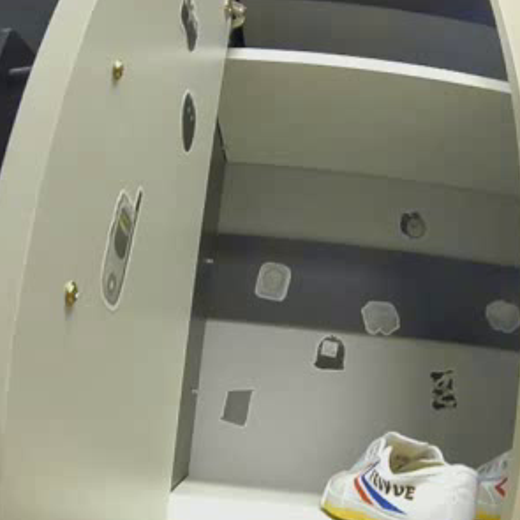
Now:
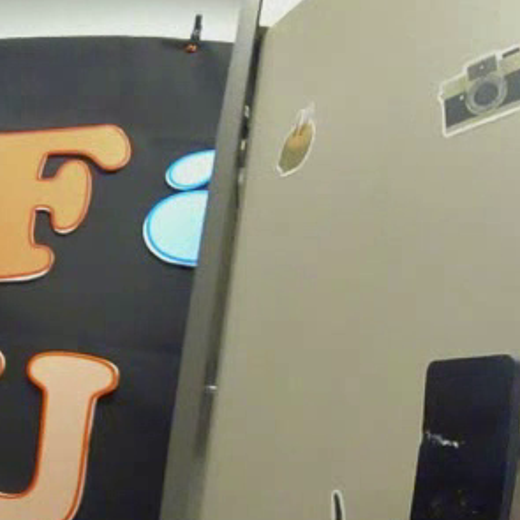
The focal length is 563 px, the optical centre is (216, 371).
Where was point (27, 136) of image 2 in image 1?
hidden
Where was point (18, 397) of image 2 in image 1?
hidden
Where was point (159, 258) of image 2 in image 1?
hidden
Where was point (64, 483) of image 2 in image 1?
hidden
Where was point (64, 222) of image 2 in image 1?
hidden
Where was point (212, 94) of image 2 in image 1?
hidden
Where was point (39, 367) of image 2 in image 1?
hidden
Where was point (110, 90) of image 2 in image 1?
hidden
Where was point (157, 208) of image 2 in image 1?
hidden
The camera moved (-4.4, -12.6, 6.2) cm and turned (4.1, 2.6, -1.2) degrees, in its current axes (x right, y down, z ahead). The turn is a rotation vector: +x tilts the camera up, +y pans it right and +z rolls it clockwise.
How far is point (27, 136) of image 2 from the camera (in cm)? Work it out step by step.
In image 1: hidden, so can't triangulate
Depth by eye ~ 91.3 cm
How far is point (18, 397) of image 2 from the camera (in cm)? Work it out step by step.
In image 1: hidden, so can't triangulate
Depth by eye ~ 82.2 cm
